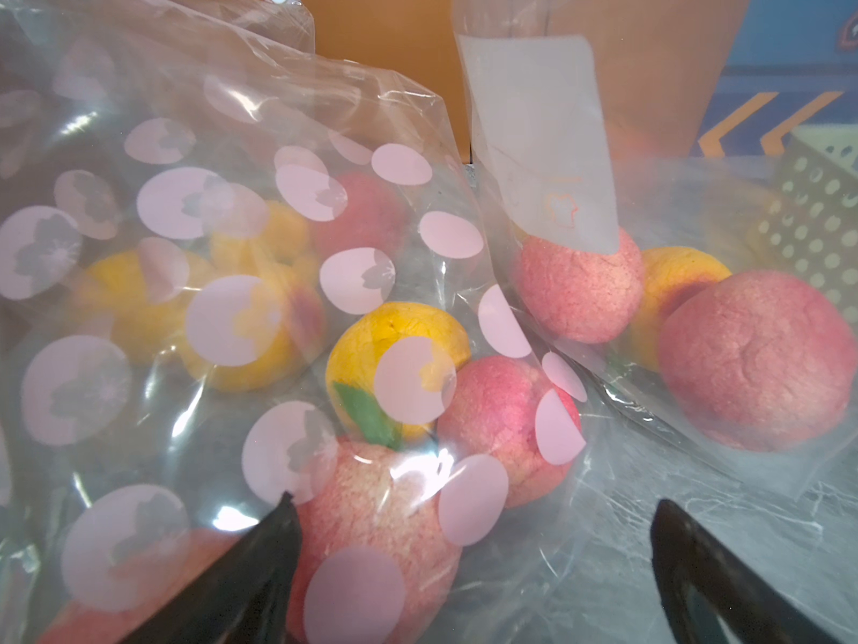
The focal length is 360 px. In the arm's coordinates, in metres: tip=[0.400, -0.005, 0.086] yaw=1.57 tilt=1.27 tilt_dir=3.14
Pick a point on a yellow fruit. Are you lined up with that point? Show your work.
Yellow fruit: at (398, 320)
Going straight down, the gripper lands at: (477, 545)
Offset right in the image ≈ -0.027 m
Offset up in the image ≈ 0.053 m
Image right, in the arm's axes = (cos(yaw), sin(yaw)) = (cos(1.57), sin(1.57)) = (0.001, 1.000)
Image up, in the arm's axes = (-sin(yaw), cos(yaw)) = (-1.000, 0.001)
Move = offset right × image right + offset up × image up = -0.027 × (0.001, 1.000) + 0.053 × (-1.000, 0.001) = (-0.053, -0.027) m
New position = tip + move = (0.400, -0.005) + (-0.053, -0.027) = (0.347, -0.032) m
Length of the move = √((-0.053)² + (-0.027)²) = 0.059 m
Lined up (within 0.02 m)? 0.059 ≥ 0.02, so no
